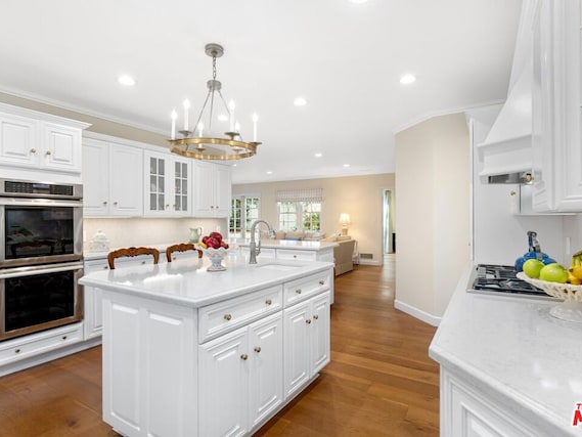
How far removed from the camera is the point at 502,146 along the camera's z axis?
1555 mm

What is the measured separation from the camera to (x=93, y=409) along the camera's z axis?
7.10 feet

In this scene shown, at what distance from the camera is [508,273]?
2025mm

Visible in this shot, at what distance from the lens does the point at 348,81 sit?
295 cm

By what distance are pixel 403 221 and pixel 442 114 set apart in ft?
4.74

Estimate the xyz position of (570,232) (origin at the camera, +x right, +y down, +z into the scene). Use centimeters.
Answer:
(191, 10, 212)

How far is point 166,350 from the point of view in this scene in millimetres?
1583

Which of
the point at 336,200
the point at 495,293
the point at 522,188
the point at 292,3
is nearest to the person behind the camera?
the point at 495,293

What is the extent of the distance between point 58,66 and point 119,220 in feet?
6.39

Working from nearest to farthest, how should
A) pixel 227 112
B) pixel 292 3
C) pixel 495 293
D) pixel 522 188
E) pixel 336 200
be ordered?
pixel 495 293 → pixel 292 3 → pixel 522 188 → pixel 227 112 → pixel 336 200

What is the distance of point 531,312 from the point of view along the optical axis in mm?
1249

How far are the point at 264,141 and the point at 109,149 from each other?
2432 millimetres

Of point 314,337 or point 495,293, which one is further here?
point 314,337

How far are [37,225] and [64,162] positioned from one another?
0.65 meters

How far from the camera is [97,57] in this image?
8.31 ft

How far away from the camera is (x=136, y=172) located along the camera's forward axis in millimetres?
3986

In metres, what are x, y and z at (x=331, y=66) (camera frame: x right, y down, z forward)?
(0.35, -1.29, 2.65)

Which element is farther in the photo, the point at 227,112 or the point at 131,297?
the point at 227,112

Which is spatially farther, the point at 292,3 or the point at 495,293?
the point at 292,3

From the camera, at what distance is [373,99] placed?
11.2ft

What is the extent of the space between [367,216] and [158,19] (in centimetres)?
770

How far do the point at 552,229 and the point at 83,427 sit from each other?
3.56m

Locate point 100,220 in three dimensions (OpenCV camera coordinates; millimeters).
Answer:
(-2351, 25, 3884)
